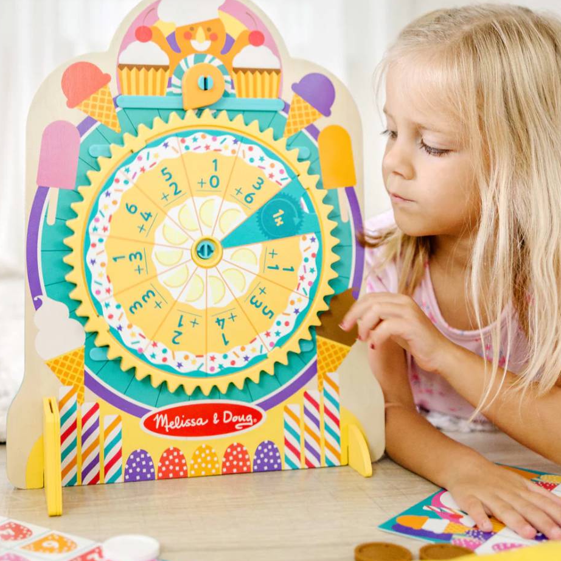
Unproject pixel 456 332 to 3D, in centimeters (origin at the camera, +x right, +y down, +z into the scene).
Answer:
(25, 7, 107)

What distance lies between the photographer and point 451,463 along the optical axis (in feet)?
2.61

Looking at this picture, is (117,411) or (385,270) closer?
(117,411)

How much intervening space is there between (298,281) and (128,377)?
21 cm

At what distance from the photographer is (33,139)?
2.49 ft

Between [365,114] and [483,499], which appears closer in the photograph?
[483,499]

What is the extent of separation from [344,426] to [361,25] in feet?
7.59

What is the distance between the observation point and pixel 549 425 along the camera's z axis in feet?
2.82

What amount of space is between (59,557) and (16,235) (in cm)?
216

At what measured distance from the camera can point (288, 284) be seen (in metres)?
0.83

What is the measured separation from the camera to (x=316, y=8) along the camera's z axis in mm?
2771

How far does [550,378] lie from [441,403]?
0.97 ft

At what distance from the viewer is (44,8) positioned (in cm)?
258

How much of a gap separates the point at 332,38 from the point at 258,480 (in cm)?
231

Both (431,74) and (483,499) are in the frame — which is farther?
(431,74)

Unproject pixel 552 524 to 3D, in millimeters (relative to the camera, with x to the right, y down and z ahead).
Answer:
(248, 223, 682)

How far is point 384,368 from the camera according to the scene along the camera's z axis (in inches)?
39.1

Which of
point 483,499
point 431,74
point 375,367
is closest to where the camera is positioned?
point 483,499

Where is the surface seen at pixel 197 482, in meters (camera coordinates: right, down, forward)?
(-0.09, 0.21, 0.79)

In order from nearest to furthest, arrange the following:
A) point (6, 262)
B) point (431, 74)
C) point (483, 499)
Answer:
1. point (483, 499)
2. point (431, 74)
3. point (6, 262)

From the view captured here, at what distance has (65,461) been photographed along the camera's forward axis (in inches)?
30.1

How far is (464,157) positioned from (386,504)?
400 millimetres

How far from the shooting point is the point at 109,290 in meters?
0.78
